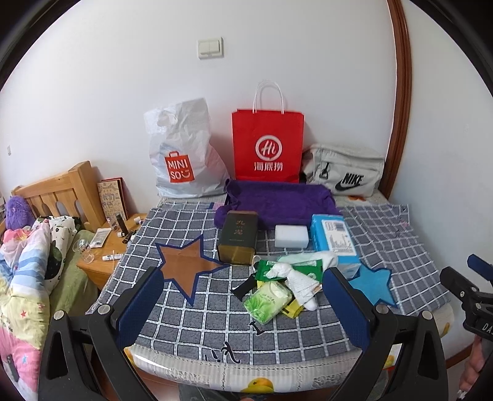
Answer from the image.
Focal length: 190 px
how far between the grey waist bag @ <344, 170> and the blue tissue pack @ <333, 237>
(Unit: mm) Reply in plain English.
My estimate is 331 millimetres.
how far between the purple towel @ <277, 200> and the blue star @ <374, 283>
(Unit: mm) Reply in plain English.
My estimate is 387 millimetres.
how far between the checked cloth @ <200, 323> and the brown star @ <188, 265>
(Unit: mm) Reply in plain English.
My estimate is 145 millimetres.
how far between the dark tin box @ <238, 237> and the wooden nightstand @ <102, 265>
(Unit: mm) Reply in plain English.
My estimate is 614 millimetres.
how far between the white sponge @ <291, 236> and the red paper bag @ <266, 144>
(Unit: mm) Reply in plain English.
My estimate is 308 millimetres.
